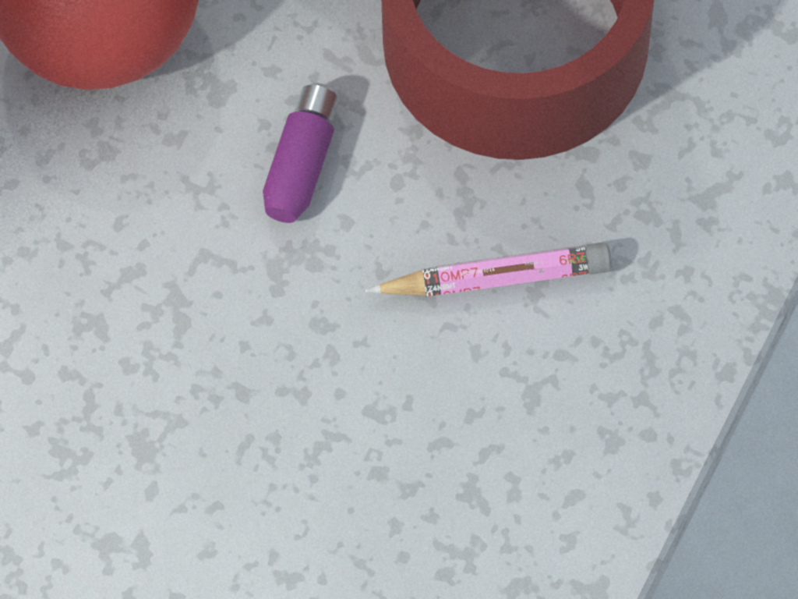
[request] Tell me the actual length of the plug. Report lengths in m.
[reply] 0.05
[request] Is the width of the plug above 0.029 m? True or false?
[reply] False
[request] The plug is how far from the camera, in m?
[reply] 1.21
